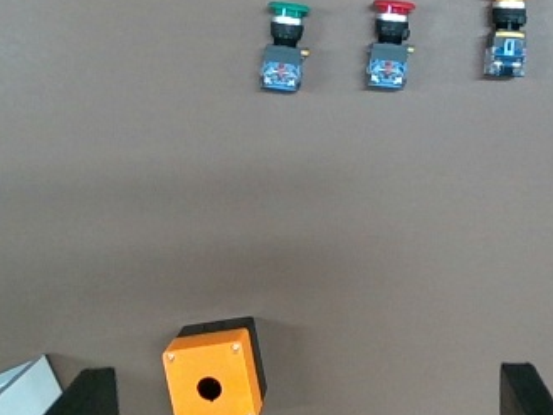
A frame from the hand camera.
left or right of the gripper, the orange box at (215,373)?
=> left
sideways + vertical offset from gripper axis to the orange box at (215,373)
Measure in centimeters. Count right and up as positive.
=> -10.5, -19.2
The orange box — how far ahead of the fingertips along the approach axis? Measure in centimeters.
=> 38.8
